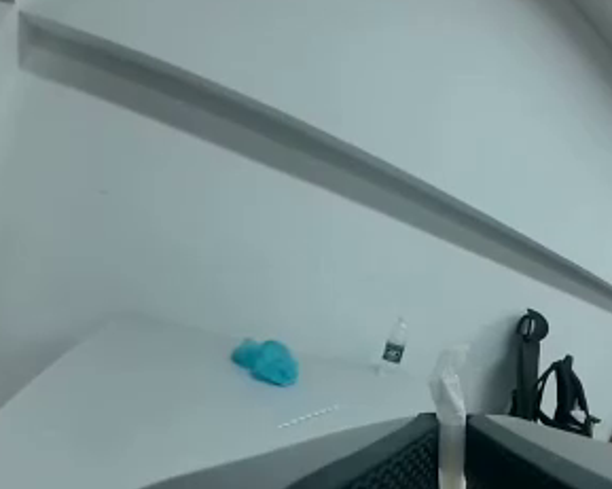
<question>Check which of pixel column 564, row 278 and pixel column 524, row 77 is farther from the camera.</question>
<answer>pixel column 564, row 278</answer>
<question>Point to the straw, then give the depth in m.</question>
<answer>column 447, row 477, 0.089 m</answer>
